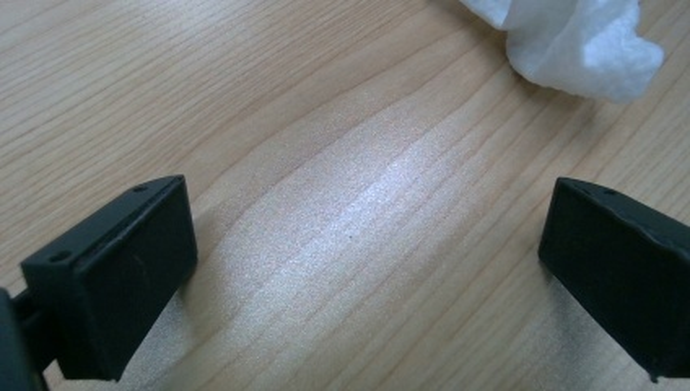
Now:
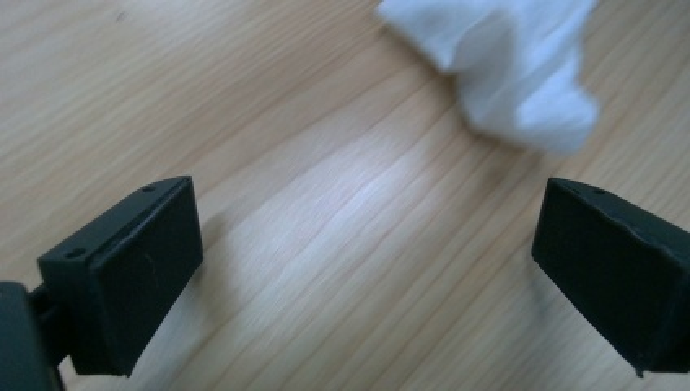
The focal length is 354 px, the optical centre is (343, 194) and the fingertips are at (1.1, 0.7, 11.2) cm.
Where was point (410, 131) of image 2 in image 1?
[461, 89]
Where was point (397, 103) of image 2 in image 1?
[450, 61]
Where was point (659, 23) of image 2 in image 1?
out of view
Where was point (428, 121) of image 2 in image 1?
[479, 80]
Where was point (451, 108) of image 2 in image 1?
[501, 69]
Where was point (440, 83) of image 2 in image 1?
[489, 46]
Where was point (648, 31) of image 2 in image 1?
out of view
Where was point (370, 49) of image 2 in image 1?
[419, 15]
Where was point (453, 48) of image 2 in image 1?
[508, 4]
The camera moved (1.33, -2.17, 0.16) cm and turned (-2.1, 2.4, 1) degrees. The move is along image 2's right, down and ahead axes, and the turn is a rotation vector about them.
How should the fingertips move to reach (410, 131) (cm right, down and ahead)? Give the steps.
Same point in image 1: (461, 89)
Lens distortion: small
Without the rotation = (461, 89) rotated by (2.1, -2.4, -1) degrees = (444, 74)
Parallax in y = 74 - 131 = -57 px
Pixels from centre = 74 - 194 = -120 px
Depth = (focal length · move down - pixels from centre · move ahead) / parallax = (354 · (-2.17) - (-120) · 0.16) / (-57) = (-768.18 - (-19.2)) / (-57) = -748.98 / (-57) = 13.1 cm
Right of the camera = (x - centre x) · depth / focal length = (410 - 343) · 13.1 / 354 = 2.5 cm
Down from the camera = (y - centre y) · depth / focal length = (131 - 194) · 13.1 / 354 = -2.3 cm
From the fingertips = (right, down, depth) - fingertips = (2.5, -2.3, 13.1) - (1.1, 0.7, 11.2) = (1.4, -3.0, 1.9) cm
Would closing now pinch that exact spot? no
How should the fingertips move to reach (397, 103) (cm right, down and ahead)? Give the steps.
Same point in image 1: (450, 61)
Lens distortion: small
Without the rotation = (450, 61) rotated by (2.1, -2.4, -1) degrees = (433, 46)
Parallax in y = 46 - 103 = -57 px
Pixels from centre = 46 - 194 = -148 px
Depth = (focal length · move down - pixels from centre · move ahead) / parallax = (354 · (-2.17) - (-148) · 0.16) / (-57) = (-768.18 - (-23.68)) / (-57) = -744.5 / (-57) = 13.1 cm
Right of the camera = (x - centre x) · depth / focal length = (397 - 343) · 13.1 / 354 = 2.0 cm
Down from the camera = (y - centre y) · depth / focal length = (103 - 194) · 13.1 / 354 = -3.4 cm
From the fingertips = (right, down, depth) - fingertips = (2.0, -3.4, 13.1) - (1.1, 0.7, 11.2) = (0.9, -4.1, 1.9) cm
Would closing now pinch that exact spot? no
